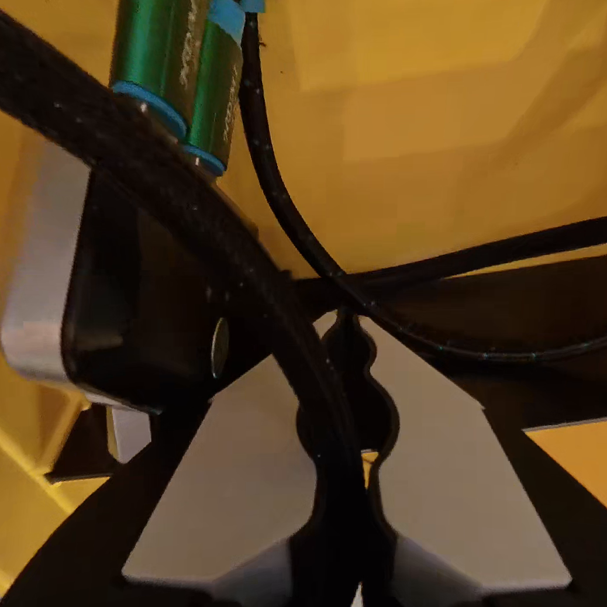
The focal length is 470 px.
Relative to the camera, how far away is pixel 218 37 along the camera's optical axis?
101 millimetres

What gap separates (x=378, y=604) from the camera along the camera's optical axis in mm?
83

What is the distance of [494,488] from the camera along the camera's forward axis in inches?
2.83

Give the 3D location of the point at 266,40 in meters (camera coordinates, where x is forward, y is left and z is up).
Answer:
(0.141, 0.009, 0.070)

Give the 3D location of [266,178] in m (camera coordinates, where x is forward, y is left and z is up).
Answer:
(0.144, 0.009, 0.035)

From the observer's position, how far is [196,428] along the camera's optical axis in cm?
8.9

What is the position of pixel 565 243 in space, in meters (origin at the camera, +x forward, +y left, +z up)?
(0.146, -0.084, 0.018)

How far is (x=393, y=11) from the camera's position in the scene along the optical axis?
136 millimetres

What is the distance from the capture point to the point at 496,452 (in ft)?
0.26

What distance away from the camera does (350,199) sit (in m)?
0.17

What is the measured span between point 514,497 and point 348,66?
12.4cm

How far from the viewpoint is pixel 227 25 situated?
0.338 ft

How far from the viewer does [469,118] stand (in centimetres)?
15.1
